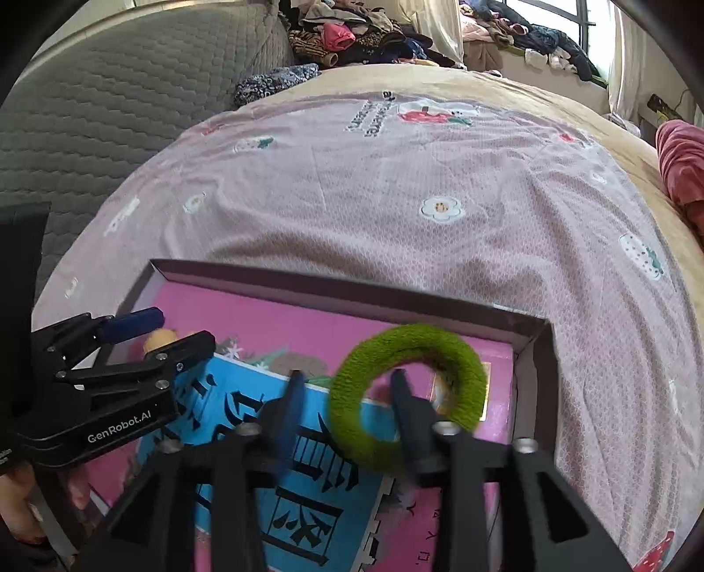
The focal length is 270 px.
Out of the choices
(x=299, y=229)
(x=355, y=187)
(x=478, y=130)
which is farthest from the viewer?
(x=478, y=130)

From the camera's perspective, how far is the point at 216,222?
236 mm

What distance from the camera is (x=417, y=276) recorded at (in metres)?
0.170

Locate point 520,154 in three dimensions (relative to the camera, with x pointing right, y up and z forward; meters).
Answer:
(0.208, 0.187, 0.242)

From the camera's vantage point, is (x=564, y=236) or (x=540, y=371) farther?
(x=564, y=236)

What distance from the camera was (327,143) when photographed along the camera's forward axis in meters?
0.294

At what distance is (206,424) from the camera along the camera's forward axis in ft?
0.466

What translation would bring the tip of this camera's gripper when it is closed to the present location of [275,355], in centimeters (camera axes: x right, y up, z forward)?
(-4.7, 0.7, 3.2)

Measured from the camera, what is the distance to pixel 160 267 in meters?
0.200

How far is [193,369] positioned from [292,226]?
13.2 centimetres

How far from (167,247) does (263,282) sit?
6.41 inches

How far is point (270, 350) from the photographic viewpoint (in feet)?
0.534

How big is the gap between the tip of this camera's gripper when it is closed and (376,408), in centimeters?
2.2

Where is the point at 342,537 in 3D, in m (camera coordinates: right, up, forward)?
(-0.004, -0.117, 0.101)

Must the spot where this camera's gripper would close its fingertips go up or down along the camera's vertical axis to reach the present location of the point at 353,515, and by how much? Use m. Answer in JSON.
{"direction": "down", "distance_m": 0.068}

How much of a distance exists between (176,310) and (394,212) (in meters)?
0.197

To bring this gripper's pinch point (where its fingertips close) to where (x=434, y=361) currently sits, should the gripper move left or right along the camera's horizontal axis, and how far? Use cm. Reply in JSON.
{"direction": "right", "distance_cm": 4.6}

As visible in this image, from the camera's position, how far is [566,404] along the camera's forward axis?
0.112 metres

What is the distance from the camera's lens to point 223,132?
16.51 inches

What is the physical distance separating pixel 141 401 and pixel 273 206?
7.97 inches

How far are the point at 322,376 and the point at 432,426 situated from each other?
0.266ft

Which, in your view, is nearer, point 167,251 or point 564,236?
point 564,236

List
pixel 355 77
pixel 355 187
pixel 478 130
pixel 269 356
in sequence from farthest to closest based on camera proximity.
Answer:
1. pixel 355 77
2. pixel 478 130
3. pixel 355 187
4. pixel 269 356

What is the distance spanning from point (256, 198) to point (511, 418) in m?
0.279

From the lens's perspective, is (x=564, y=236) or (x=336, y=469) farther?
(x=564, y=236)

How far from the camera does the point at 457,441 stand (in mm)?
70

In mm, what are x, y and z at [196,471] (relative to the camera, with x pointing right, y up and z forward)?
(-46, -49, 60)
